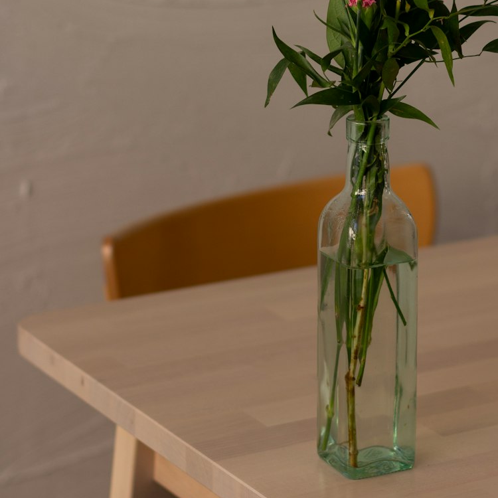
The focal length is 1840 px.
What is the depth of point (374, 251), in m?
1.339
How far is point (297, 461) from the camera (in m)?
1.386
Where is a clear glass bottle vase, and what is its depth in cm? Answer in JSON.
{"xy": [368, 315], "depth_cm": 134.3}
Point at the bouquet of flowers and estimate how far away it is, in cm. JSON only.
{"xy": [389, 48], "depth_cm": 130.5}
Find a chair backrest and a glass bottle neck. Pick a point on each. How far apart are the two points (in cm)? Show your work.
Chair backrest: at (242, 234), depth ≈ 205.2 cm
Glass bottle neck: at (367, 153), depth ≈ 132.6 cm
Offset across the image ≈ 16.0 cm
Depth offset = 205.2 - 132.6 = 72.6 cm
Distance = sqrt(offset across the image^2 + depth offset^2) = sqrt(16.0^2 + 72.6^2) = 74.3 cm
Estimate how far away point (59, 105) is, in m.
2.199
